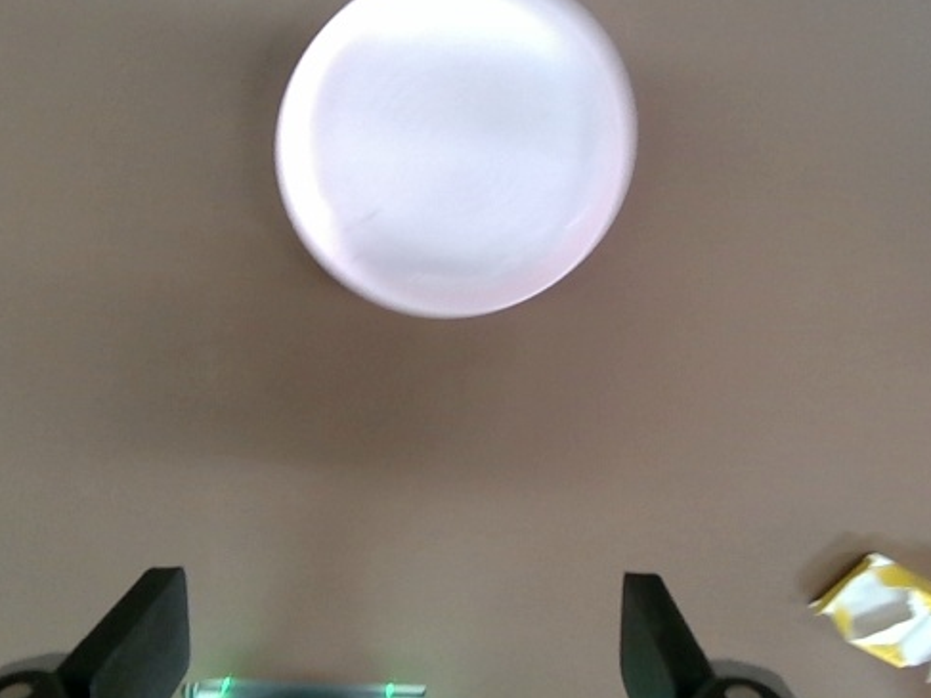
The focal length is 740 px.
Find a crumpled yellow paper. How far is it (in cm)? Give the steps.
Location: (895, 609)
Opposite edges: (877, 659), (921, 576)
Size in pixels = √((921 - 877)² + (659 - 576)²) = 94 px
Actual size ≈ 7.7 cm
Depth = focal length × actual size / size in pixels = 740 × 7.7 / 94 = 60.6 cm
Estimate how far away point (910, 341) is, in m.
0.488
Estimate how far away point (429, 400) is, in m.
0.478
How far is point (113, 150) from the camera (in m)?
0.391
